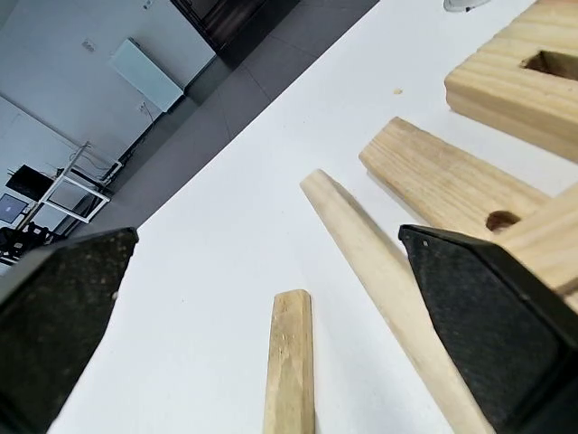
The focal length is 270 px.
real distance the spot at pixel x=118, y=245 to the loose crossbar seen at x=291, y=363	10.8 cm
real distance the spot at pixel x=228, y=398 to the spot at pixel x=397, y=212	15.9 cm
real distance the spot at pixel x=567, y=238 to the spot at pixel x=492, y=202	2.9 cm
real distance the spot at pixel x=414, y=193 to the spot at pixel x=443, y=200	1.5 cm
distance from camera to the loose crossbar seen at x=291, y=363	14.8 cm
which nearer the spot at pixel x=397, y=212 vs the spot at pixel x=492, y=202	the spot at pixel x=492, y=202
